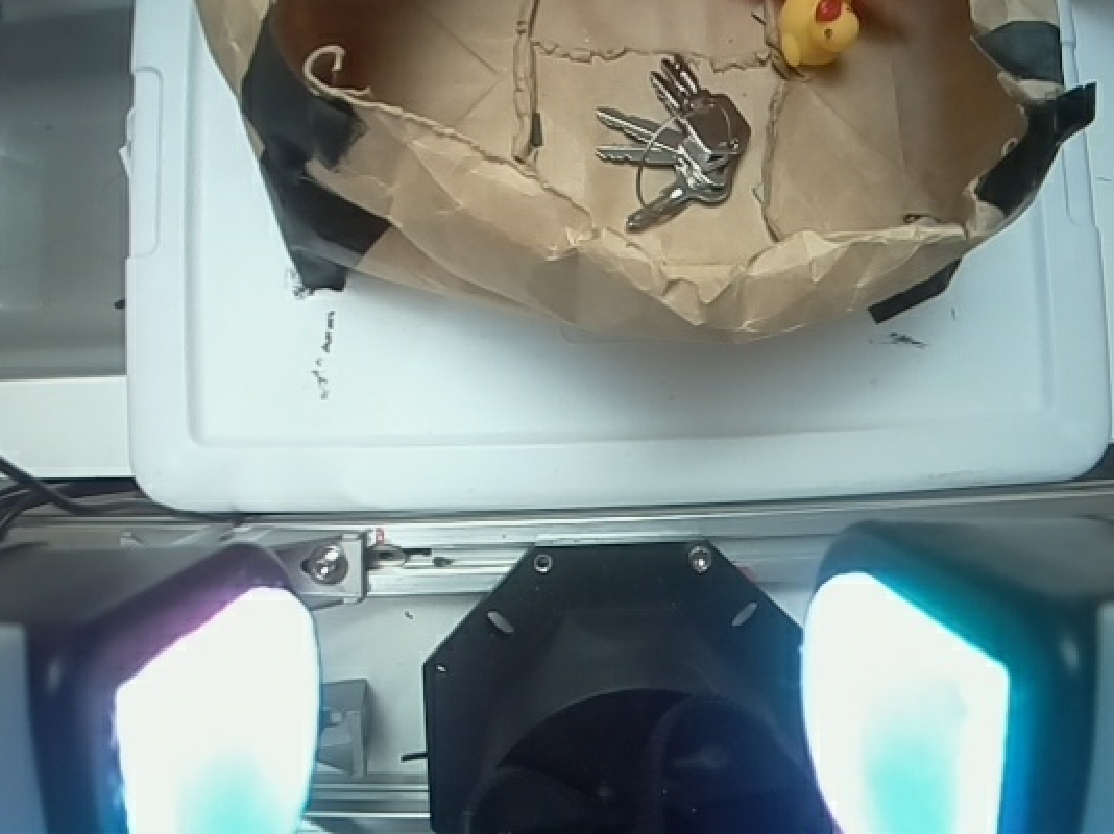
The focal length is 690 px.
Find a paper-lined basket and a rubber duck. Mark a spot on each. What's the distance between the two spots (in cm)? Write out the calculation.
Paper-lined basket: pixel (528, 259), depth ≈ 16.4 cm
Rubber duck: pixel (818, 26), depth ≈ 25.9 cm
Difference in the image plane ≈ 15.1 cm
Depth difference = 25.9 - 16.4 = 9.5 cm
Total distance = √(difference in the image plane² + depth difference²) = √(15.1² + 9.5²) = 17.8 cm
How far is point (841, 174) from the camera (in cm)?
28.3
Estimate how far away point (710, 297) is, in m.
0.17
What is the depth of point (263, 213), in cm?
28.8
